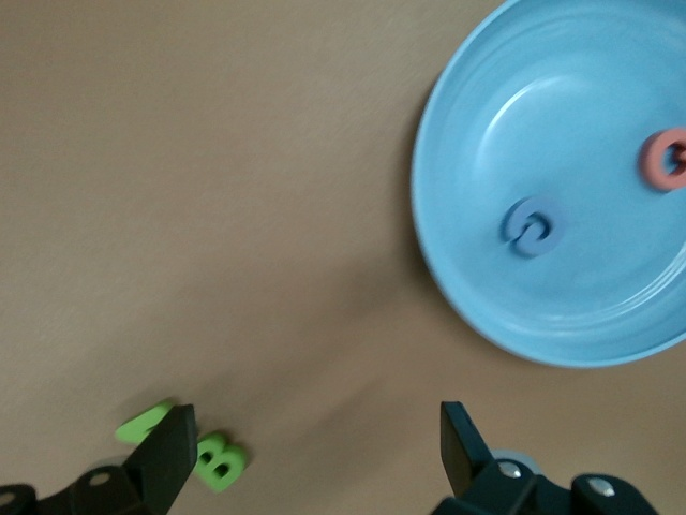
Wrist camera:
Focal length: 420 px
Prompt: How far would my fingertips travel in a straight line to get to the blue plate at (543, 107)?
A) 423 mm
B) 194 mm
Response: B

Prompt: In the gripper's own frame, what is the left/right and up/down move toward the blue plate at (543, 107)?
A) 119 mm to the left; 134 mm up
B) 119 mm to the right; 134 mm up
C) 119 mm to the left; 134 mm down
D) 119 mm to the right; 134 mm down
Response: B

